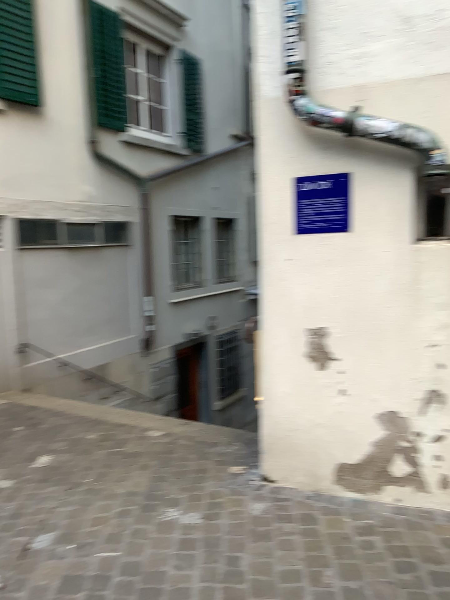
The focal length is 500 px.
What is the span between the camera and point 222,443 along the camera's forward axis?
3.27m

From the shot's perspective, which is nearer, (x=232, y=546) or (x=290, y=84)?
(x=232, y=546)

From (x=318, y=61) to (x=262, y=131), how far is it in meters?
0.41

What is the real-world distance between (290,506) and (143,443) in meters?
1.22

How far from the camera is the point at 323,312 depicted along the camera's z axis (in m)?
2.50

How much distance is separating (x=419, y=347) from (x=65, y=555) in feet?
5.88

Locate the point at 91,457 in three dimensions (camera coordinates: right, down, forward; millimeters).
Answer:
(-810, 999, 3059)

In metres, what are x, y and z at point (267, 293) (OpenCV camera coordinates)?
(0.22, 0.00, 2.61)

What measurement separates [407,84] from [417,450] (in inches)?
66.6

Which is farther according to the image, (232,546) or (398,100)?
(398,100)

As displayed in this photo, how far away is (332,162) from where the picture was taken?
94.7 inches

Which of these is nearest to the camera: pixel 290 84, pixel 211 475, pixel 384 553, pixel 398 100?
pixel 384 553

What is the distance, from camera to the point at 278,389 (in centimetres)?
262

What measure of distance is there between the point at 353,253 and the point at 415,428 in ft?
2.89

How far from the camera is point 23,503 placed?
247 cm

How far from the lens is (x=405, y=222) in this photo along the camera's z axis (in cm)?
231

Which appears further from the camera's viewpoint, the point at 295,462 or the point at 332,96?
the point at 295,462

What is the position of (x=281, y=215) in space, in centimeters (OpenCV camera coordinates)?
(29, -39, 253)

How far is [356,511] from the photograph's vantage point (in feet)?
7.79

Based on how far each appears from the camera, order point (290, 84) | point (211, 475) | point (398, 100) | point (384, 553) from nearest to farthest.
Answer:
1. point (384, 553)
2. point (398, 100)
3. point (290, 84)
4. point (211, 475)

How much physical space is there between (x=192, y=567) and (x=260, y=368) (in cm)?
102

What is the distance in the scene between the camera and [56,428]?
3617mm

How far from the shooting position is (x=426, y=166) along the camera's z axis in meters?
2.19
